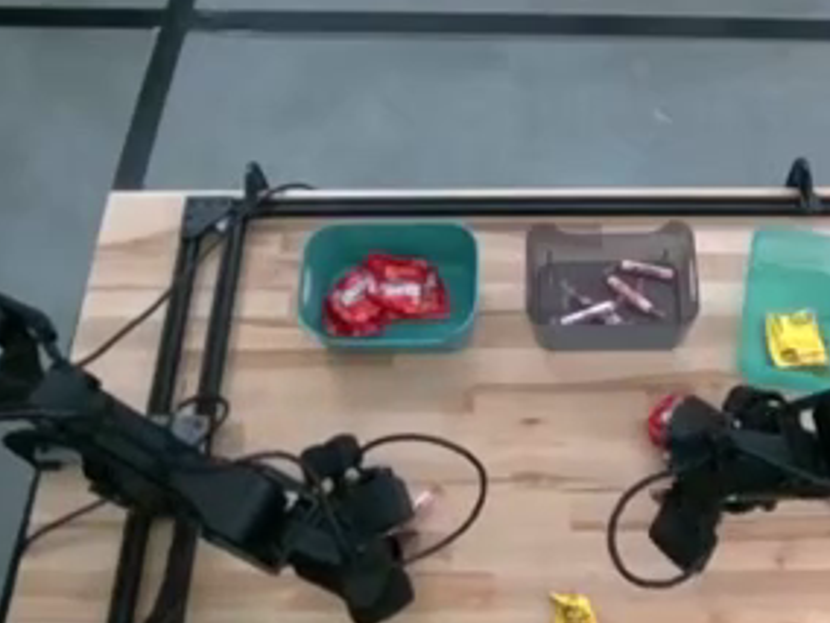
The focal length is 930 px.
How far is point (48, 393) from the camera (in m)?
0.69
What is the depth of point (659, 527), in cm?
80.7
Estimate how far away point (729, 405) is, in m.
0.89
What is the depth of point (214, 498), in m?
0.78
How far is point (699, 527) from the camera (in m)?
0.82
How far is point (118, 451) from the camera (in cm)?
71.7
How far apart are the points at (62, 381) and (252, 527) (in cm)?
20.3
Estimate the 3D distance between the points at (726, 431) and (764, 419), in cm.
18.5
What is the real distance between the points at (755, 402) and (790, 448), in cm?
16.5
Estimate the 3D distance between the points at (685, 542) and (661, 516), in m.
0.03
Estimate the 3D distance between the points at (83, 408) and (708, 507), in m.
0.52
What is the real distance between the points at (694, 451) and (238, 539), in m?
0.39
